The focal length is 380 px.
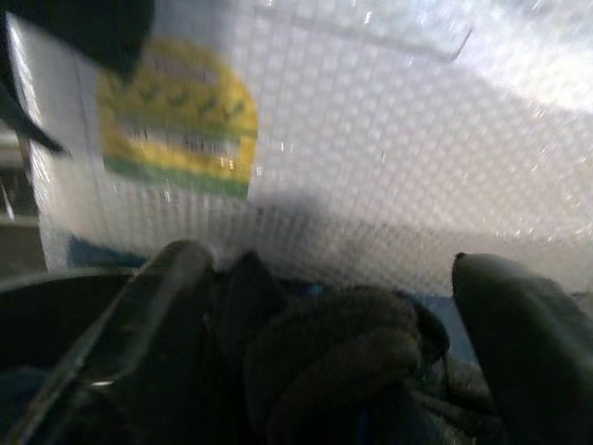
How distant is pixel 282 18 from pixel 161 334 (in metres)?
0.137

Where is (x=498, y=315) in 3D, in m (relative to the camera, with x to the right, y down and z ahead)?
(0.042, 0.020, 0.078)

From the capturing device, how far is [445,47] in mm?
167

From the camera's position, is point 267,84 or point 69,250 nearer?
point 267,84

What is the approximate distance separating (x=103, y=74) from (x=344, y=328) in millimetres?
150

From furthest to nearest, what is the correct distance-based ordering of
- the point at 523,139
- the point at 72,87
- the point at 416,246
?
1. the point at 416,246
2. the point at 523,139
3. the point at 72,87

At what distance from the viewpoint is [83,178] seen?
0.659 ft

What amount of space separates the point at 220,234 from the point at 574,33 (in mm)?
208

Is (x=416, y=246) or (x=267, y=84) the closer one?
(x=267, y=84)

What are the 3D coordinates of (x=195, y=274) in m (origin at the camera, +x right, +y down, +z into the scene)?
(-0.024, 0.012, 0.086)

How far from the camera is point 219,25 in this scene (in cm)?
15.3

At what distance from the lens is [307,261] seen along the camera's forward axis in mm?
244

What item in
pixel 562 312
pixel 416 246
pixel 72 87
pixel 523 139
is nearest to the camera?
pixel 562 312

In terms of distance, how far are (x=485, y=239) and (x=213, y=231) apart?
0.573 ft

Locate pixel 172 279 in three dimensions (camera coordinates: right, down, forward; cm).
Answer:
(-2.6, 1.2, 7.6)

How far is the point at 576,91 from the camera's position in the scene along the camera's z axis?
0.191 meters

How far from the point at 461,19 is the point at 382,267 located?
15.0 cm

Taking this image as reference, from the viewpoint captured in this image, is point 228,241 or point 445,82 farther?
point 228,241

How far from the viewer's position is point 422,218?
22.6 centimetres

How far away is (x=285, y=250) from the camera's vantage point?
0.236 meters

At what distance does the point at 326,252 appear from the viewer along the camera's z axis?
9.41 inches

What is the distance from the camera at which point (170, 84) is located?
0.166 m

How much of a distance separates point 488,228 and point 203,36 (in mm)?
198
